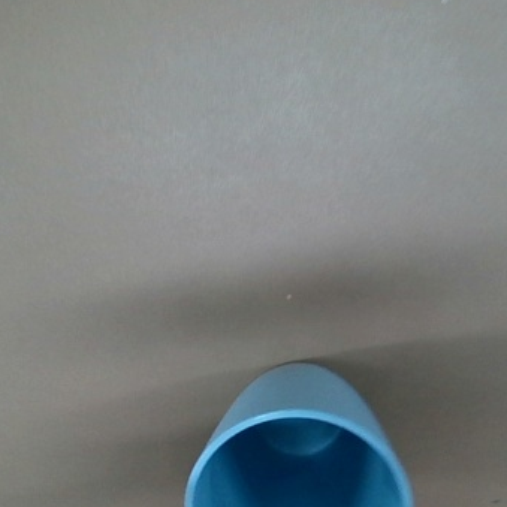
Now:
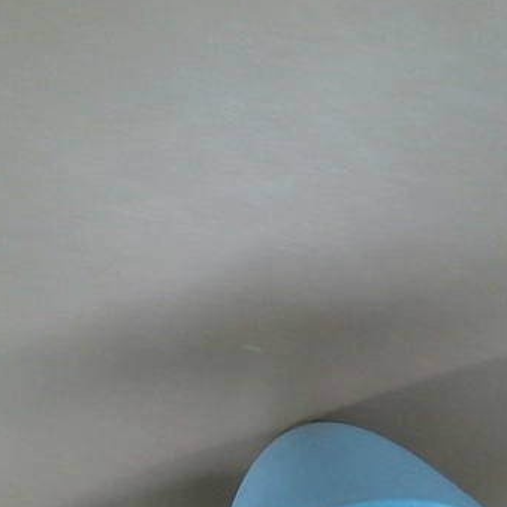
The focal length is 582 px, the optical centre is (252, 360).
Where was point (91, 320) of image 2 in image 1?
[170, 253]
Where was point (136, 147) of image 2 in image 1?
[223, 128]
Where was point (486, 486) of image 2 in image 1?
[443, 418]
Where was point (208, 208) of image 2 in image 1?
[269, 181]
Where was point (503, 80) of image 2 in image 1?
[501, 116]
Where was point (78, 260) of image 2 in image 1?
[167, 207]
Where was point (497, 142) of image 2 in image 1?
[490, 163]
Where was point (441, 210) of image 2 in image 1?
[441, 207]
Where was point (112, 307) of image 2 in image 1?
[187, 245]
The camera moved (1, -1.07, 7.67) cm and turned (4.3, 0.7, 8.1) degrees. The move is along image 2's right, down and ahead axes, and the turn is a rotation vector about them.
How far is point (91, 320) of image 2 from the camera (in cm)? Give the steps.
In image 1: (170, 253)
Lens distortion: small
With the camera's turn undone = (170, 253) rotated by (-4.3, -0.7, -8.1) degrees = (153, 310)
Disparity in x = 153 − 91 = 62 px
Pixels from centre = 153 − 252 = -99 px
Depth = (focal length × move right − pixels from centre × move ahead) ÷ disparity = (582 × 1 − (-99) × 7.67) ÷ 62 = (582 − (-759.33)) ÷ 62 = 1341.33 ÷ 62 = 21.6 cm
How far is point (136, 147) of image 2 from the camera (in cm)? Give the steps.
In image 1: (223, 128)
Lens distortion: small
With the camera's turn undone = (223, 128) rotated by (-4.3, -0.7, -8.1) degrees = (188, 184)
Disparity in x = 188 − 136 = 52 px
Pixels from centre = 188 − 252 = -64 px
Depth = (focal length × move right − pixels from centre × move ahead) ÷ disparity = (582 × 1 − (-64) × 7.67) ÷ 52 = (582 − (-490.88)) ÷ 52 = 1072.88 ÷ 52 = 20.6 cm
